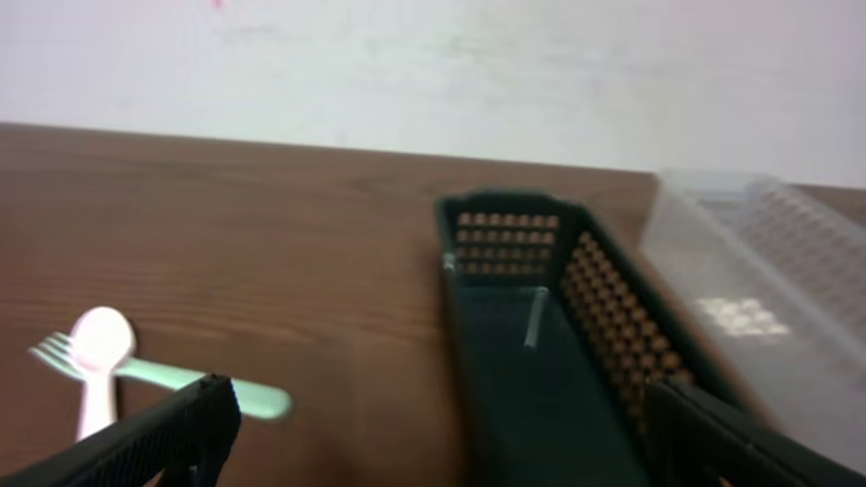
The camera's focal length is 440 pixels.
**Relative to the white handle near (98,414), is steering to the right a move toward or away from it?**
Away from

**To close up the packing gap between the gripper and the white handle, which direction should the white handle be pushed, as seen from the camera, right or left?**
Right

